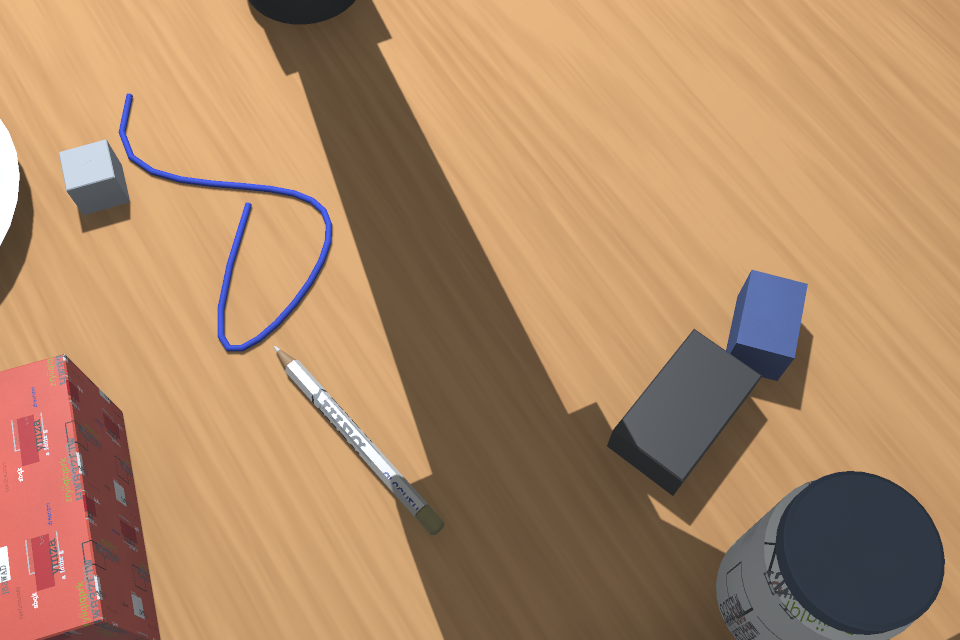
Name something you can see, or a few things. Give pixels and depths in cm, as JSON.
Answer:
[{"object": "pencil", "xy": [362, 444], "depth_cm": 48.8}, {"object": "cube", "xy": [94, 177], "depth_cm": 53.4}]

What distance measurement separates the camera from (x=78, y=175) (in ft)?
1.75

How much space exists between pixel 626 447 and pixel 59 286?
12.49 inches

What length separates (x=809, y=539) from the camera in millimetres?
364

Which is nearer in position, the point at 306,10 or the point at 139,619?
the point at 139,619

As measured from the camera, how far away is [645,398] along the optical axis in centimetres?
47.8

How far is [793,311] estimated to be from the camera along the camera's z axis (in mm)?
493

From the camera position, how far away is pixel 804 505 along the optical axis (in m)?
0.37

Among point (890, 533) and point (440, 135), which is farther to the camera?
point (440, 135)

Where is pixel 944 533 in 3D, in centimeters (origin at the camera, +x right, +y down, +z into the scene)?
(22.6, 10.4, 47.7)

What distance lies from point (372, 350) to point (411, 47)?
0.20m

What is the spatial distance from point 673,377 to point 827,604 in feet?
0.50

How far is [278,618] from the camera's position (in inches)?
18.17

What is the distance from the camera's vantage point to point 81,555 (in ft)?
1.30

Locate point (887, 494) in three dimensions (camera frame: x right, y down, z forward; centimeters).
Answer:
(15.4, 6.6, 37.1)

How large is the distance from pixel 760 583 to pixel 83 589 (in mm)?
270

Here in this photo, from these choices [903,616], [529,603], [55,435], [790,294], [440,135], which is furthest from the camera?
[440,135]

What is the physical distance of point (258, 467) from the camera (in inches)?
19.39
